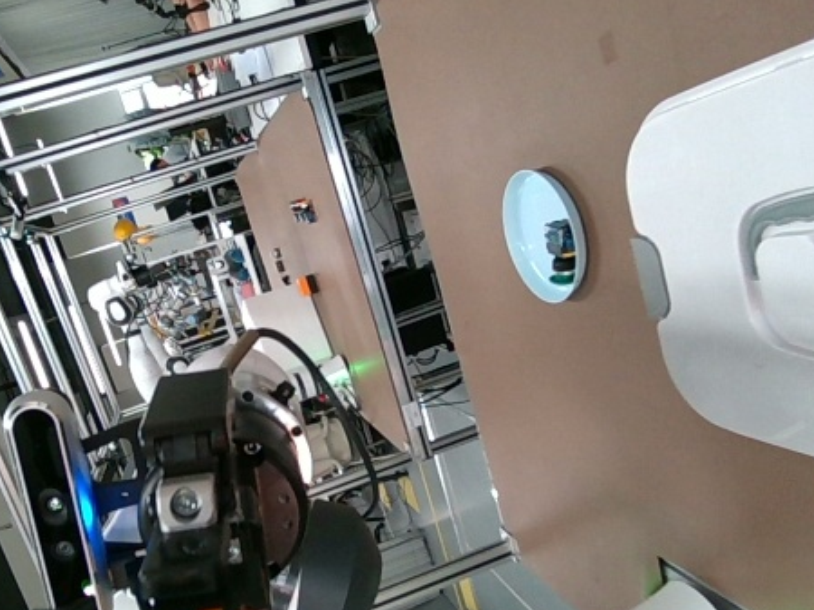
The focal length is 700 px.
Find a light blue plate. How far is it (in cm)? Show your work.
Pixel: (539, 200)
Endpoints: (526, 171), (563, 302)
Apparent span = sqrt((563 - 526)^2 + (302 - 171)^2) = 136 px
Actual span: about 18.3 cm
Depth = focal length * actual span / apparent span = 700 * 18.3 / 136 = 94.2 cm
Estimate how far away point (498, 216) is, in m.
1.09
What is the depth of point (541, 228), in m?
0.95
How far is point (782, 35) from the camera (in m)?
0.53
